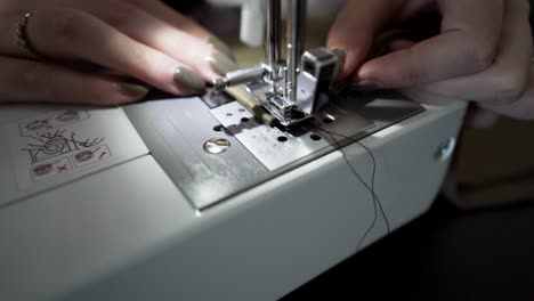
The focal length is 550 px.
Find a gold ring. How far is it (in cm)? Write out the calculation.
Pixel: (24, 38)
Opposite edges: (21, 18), (31, 57)
Span in the image = √((31 − 21)² + (57 − 18)²) = 40 px
Real span ≈ 1.7 cm
Depth = focal length × real span / span in the image = 550 × 1.7 / 40 = 23.4 cm
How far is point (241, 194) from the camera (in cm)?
20.1
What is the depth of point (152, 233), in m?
0.19
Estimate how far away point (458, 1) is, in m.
0.24
